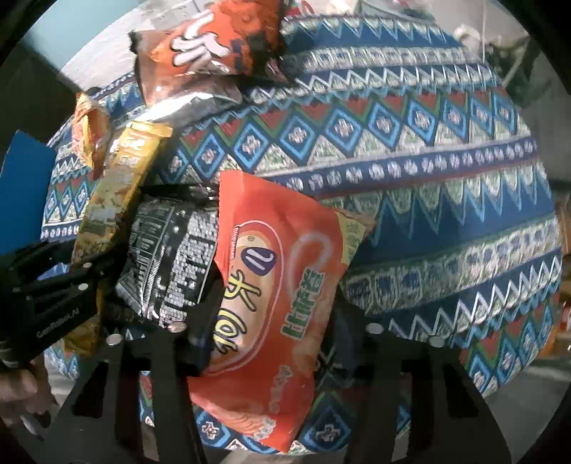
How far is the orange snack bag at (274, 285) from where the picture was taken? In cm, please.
9.1 centimetres, roughly.
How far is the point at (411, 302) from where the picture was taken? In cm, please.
11.5 centimetres, roughly.
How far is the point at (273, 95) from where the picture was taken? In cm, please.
16.8 centimetres, roughly.
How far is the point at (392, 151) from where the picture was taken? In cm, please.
13.9 centimetres, roughly.
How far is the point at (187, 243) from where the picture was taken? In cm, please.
12.4 centimetres, roughly.
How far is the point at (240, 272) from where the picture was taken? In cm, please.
9.0 centimetres, roughly.
